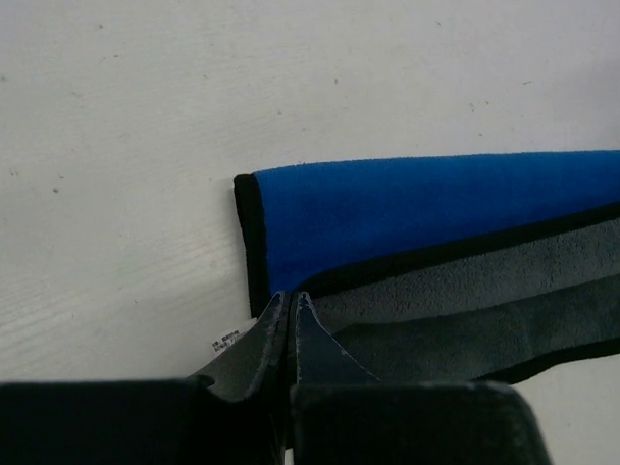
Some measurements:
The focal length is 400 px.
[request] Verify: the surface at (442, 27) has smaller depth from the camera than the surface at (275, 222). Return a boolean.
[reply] false
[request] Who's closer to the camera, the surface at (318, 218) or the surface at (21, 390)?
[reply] the surface at (21, 390)
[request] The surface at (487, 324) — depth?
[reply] 231 millimetres
